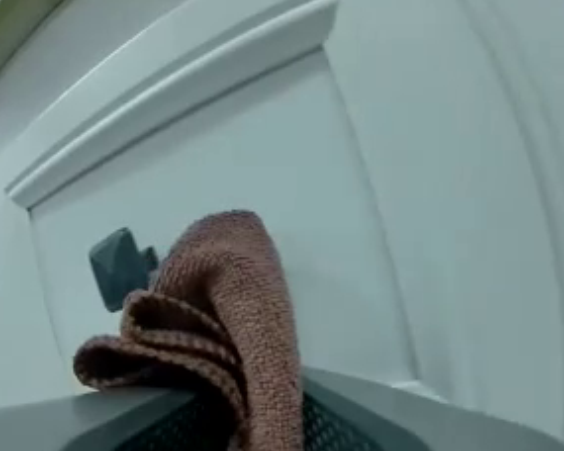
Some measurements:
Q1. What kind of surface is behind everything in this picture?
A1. It is a white panelled surface with raised molding, like a cabinet or door front.

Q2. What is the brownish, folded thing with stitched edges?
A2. A folded cloth

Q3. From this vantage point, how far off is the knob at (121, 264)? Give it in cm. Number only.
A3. 11.0

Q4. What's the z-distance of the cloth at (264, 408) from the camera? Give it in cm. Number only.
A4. 7.5

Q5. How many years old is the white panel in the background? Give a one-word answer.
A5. Unknown

